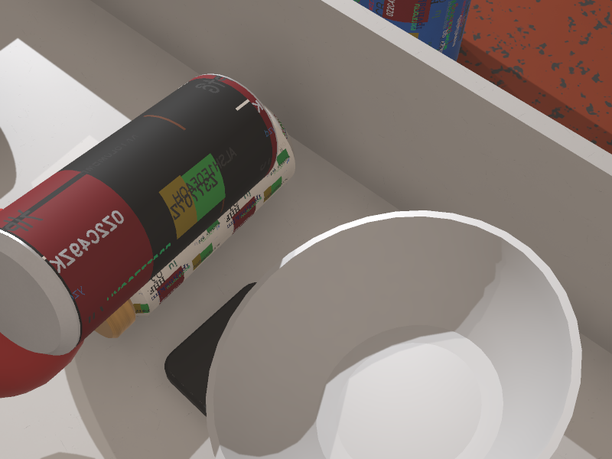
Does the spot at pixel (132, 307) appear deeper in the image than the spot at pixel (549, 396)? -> yes
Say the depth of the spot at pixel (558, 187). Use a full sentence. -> The range from the camera to the spot at pixel (558, 187) is 15.2 inches.
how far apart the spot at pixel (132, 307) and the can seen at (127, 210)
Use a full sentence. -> The real-world distance between the spot at pixel (132, 307) and the can seen at (127, 210) is approximately 4.5 inches.
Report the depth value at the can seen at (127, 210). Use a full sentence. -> The z-distance from the camera to the can seen at (127, 210) is 12.3 inches.
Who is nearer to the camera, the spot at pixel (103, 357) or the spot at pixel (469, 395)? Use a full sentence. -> Of the spot at pixel (469, 395) and the spot at pixel (103, 357), the one nearer the lens is the spot at pixel (469, 395).
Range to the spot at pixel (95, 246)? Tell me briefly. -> The spot at pixel (95, 246) sits 11.8 inches from the camera.
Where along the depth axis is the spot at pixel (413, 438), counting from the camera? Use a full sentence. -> The distance between the lens and the spot at pixel (413, 438) is 13.0 inches.
